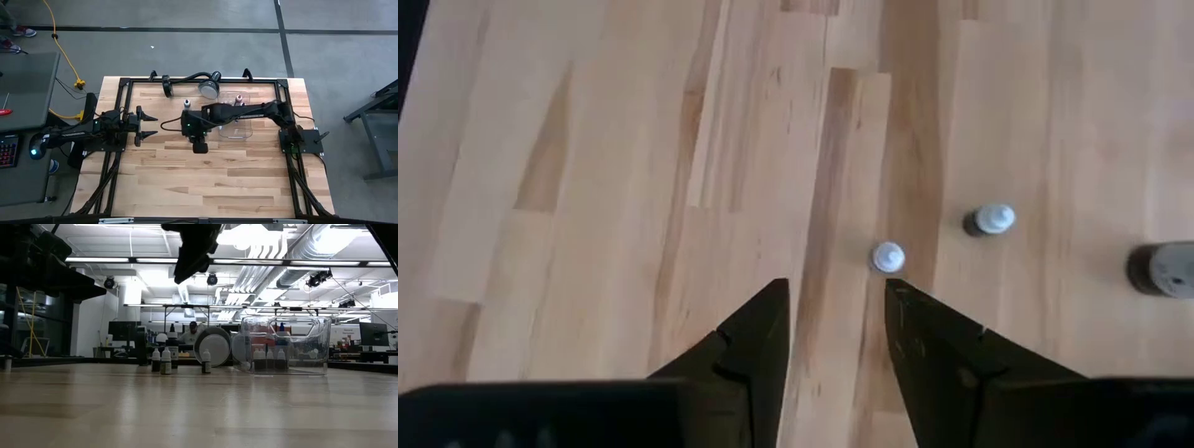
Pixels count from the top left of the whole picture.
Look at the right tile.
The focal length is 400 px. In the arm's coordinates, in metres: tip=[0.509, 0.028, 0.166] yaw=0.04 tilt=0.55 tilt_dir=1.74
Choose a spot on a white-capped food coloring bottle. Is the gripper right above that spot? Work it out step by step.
White-capped food coloring bottle: at (890, 257)
Spot straight below the gripper: (835, 298)
Offset right in the picture: about 0.031 m
Offset up in the picture: about 0.024 m
Picture right, in the arm's axes = (cos(yaw), sin(yaw)) = (cos(0.04), sin(0.04)) = (0.999, 0.040)
Picture up, in the arm's axes = (-sin(yaw), cos(yaw)) = (-0.040, 0.999)
Move = offset right * picture right + offset up * picture up = 0.031 * (0.999, 0.040) + 0.024 * (-0.040, 0.999) = (0.030, 0.025) m
New position = tip + move = (0.509, 0.028) + (0.030, 0.025) = (0.539, 0.053) m
Length of the move = sqrt(0.030^2 + 0.025^2) = 0.039 m
Lined up (within 0.02 m)? 0.039 >= 0.02, so no
